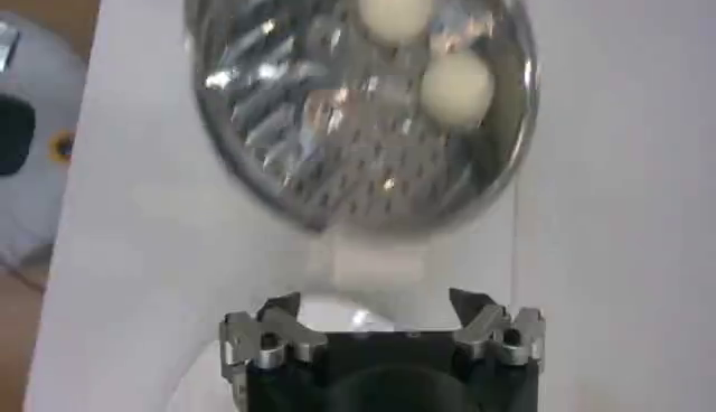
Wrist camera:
Comparing the spot at column 535, row 215 and the spot at column 196, row 326, the more distant object is the spot at column 535, row 215.
A string stretched from the spot at column 602, row 156 to the spot at column 341, row 174 would measure 22 in.
A string stretched from the spot at column 317, row 255 to the spot at column 196, row 326 would measure 6 in.
Comparing how far the spot at column 341, row 174 and the spot at column 602, row 156 are from the camera, the nearer is the spot at column 341, row 174.
The depth of the spot at column 149, row 288 is 16 in.
Going straight from the spot at column 535, row 215 to the spot at column 149, row 288 covers 22 in.
The spot at column 612, row 217 has a depth from the camera of 26 in.
As far as I can tell, the spot at column 317, row 255 is 18 in from the camera.
